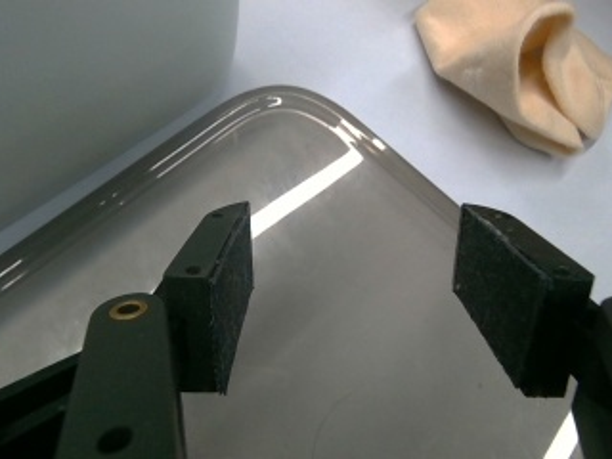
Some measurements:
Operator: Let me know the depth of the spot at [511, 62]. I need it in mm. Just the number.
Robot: 152
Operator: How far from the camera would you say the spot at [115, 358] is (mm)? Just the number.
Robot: 61
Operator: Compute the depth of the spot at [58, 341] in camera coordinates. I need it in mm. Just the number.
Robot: 122
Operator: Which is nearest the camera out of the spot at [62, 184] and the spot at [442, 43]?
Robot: spot at [62, 184]
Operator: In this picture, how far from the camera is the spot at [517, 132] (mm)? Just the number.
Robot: 179
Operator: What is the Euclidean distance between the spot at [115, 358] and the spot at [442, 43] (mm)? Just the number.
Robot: 185
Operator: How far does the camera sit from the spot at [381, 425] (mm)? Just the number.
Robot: 125
